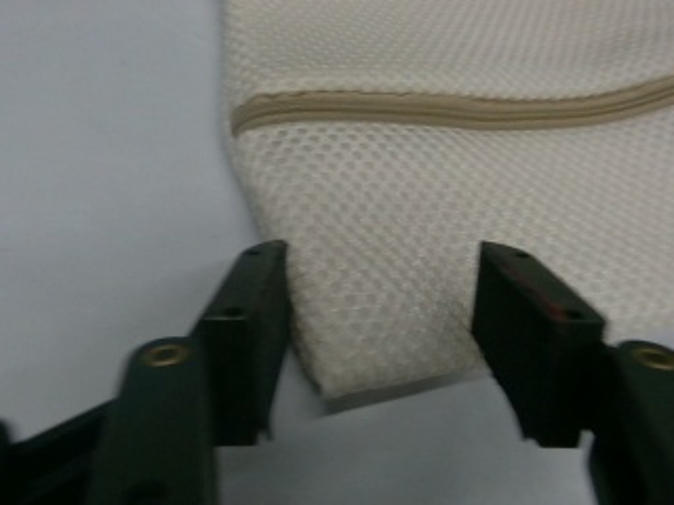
Operator: Out of the spot at pixel (668, 167) and the spot at pixel (270, 341), which is closer in?
Robot: The spot at pixel (270, 341).
Operator: The spot at pixel (662, 289) or the spot at pixel (567, 173): which one is nearer the camera?
Robot: The spot at pixel (662, 289).
